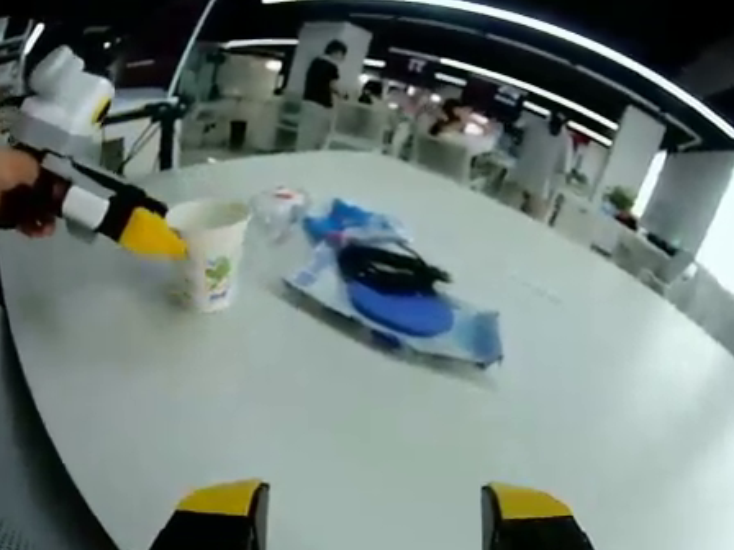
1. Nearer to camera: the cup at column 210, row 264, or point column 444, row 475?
point column 444, row 475
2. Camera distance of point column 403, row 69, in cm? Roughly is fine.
About 316 centimeters.
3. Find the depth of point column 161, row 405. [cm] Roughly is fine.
Roughly 19 centimeters from the viewpoint.
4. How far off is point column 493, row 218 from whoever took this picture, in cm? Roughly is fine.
Roughly 83 centimeters.
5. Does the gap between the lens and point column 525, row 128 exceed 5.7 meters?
nope
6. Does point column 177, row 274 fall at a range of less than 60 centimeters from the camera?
yep
